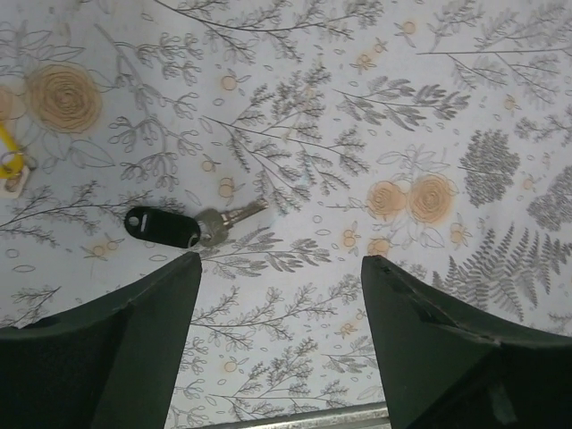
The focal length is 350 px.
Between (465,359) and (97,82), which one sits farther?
(97,82)

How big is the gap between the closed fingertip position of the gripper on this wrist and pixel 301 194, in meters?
0.105

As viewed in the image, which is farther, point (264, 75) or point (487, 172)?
point (487, 172)

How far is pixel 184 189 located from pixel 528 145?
0.281m

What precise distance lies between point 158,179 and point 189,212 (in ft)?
0.093

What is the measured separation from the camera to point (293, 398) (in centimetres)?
27.9

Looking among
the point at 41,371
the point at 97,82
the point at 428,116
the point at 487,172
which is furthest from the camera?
the point at 487,172

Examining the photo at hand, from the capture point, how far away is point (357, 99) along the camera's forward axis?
0.802ft

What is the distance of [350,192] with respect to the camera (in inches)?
10.10

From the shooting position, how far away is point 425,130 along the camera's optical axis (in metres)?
0.263

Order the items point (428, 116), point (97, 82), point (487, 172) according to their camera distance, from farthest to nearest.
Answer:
point (487, 172)
point (428, 116)
point (97, 82)

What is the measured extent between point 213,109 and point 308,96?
6.5 cm

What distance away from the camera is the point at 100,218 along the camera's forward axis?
0.217 m

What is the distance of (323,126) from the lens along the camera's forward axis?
9.52 inches

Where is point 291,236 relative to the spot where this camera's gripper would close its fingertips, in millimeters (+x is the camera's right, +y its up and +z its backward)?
(6, 6, -102)

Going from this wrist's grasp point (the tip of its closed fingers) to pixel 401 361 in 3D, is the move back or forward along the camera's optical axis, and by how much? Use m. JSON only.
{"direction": "back", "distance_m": 0.048}

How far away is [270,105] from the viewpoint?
230 mm

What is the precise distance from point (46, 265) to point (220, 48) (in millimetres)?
174

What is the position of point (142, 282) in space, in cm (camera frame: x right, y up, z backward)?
(-4.4, -1.9, -10.5)

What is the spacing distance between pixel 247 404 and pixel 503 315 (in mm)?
244

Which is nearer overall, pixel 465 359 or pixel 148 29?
pixel 465 359

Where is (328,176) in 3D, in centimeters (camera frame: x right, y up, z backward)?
(2.9, 3.1, -25.0)

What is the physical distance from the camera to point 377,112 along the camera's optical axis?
25.0cm

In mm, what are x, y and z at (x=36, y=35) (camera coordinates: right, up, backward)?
(-140, 102, -191)

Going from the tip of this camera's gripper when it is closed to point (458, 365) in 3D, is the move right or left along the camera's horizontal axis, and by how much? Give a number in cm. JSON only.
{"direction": "right", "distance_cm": 3.8}

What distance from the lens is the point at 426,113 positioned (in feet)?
0.854

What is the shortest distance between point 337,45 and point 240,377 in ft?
0.820
